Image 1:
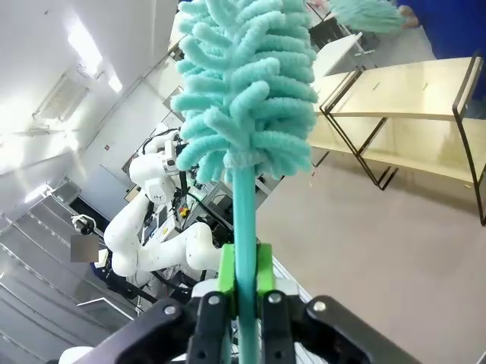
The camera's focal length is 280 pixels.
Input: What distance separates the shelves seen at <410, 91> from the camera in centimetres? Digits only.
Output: 48.9
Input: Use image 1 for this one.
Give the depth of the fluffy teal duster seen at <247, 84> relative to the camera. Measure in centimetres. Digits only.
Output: 11.3
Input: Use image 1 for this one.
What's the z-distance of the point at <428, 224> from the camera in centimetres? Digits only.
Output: 62.4
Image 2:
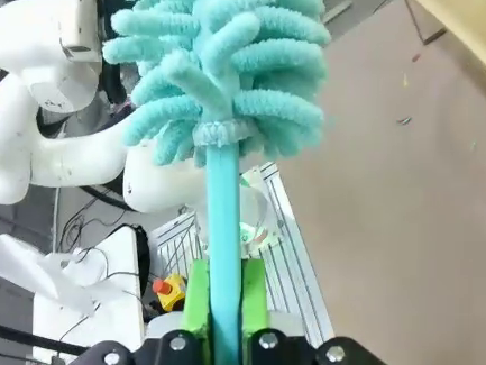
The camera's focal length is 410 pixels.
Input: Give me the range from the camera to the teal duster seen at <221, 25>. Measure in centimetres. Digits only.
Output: 11.4
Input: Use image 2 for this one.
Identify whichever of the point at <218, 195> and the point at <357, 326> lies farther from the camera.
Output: point at <357, 326>
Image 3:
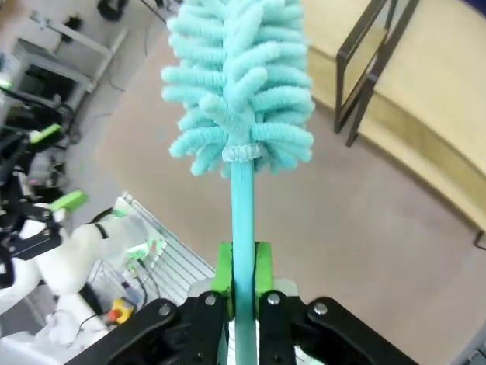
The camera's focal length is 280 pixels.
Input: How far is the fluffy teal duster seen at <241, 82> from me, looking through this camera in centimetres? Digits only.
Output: 11.2
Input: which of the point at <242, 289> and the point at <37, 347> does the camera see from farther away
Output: point at <37, 347>
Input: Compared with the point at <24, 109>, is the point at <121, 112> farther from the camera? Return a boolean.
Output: false
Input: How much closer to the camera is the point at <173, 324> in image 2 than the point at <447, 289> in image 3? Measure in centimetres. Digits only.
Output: 37.7
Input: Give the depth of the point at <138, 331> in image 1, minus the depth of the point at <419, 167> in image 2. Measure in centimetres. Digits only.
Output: -60.7
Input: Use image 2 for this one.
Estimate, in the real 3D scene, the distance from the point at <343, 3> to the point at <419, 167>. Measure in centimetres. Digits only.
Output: 208.8
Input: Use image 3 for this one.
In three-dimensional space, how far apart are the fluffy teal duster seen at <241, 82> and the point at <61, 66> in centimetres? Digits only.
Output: 216.9
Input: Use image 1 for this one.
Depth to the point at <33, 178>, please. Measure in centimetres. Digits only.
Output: 342.3
